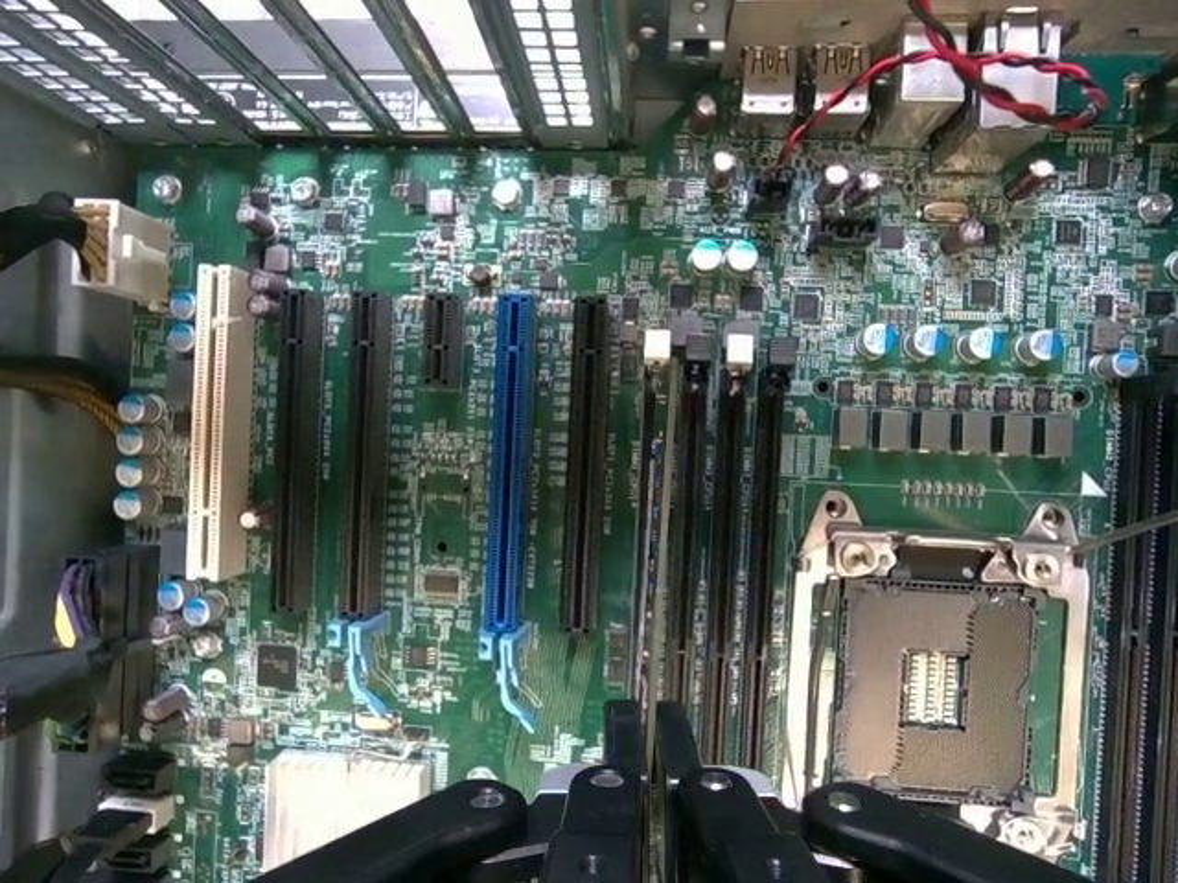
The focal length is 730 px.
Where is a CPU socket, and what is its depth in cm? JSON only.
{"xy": [939, 672], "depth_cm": 19.2}
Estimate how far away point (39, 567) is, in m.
0.19
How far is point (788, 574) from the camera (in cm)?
19.6
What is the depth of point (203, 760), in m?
0.21
